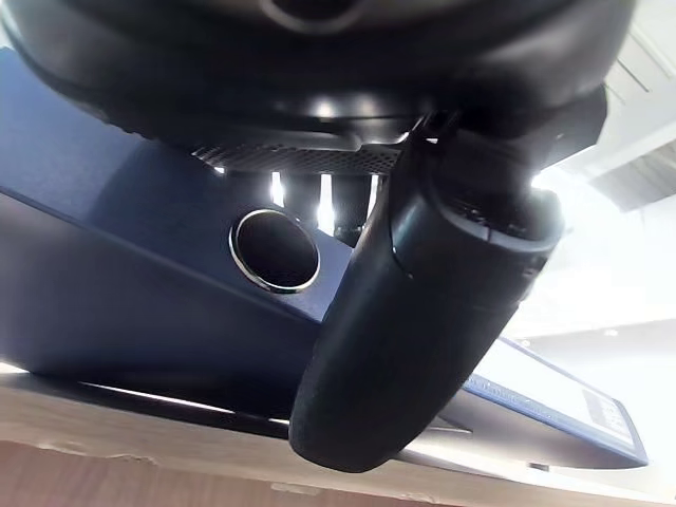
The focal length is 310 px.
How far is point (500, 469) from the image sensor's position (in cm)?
15.6

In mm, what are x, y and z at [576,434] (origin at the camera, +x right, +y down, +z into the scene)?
(101, 74, 143)

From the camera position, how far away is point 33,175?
0.226 feet

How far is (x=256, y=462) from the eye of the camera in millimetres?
122

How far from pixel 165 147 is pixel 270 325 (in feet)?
0.183

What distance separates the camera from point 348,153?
0.082 m

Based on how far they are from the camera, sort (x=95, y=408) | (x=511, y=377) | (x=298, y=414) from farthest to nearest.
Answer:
(x=511, y=377) → (x=95, y=408) → (x=298, y=414)

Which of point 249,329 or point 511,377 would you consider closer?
point 249,329

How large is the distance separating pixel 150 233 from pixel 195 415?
0.216 feet

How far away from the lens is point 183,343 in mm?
91

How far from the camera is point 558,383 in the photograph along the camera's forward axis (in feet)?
0.503

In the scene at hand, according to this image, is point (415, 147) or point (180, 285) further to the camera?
point (180, 285)

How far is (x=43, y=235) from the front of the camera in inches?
2.80

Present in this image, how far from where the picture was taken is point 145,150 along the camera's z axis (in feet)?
0.270

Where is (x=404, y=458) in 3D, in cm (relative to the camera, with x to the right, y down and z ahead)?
(2.2, 7.8, 13.2)

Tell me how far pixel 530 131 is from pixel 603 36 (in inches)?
0.51

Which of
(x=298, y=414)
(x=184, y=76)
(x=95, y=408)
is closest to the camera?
(x=184, y=76)

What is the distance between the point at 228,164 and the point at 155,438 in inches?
3.83

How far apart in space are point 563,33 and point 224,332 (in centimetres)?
9.0

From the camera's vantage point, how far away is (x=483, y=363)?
0.130 metres

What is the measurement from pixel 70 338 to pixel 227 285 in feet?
0.183

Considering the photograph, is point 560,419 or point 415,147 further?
point 560,419

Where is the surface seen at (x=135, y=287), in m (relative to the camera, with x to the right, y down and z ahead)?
(-0.053, 0.004, 0.079)
